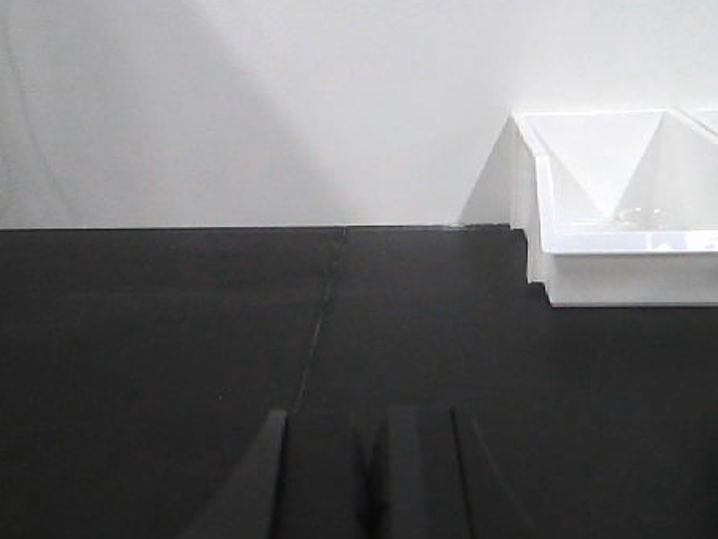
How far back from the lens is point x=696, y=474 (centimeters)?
It's roughly 42.0 cm from the lens.
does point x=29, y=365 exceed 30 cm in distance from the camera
yes
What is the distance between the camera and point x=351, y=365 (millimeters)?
The camera is 543 mm from point x=351, y=365.
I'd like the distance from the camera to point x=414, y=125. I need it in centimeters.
Somewhere near 78.3 cm.
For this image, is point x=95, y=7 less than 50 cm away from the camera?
no
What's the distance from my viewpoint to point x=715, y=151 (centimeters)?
Point x=715, y=151 sits about 62.3 cm away.
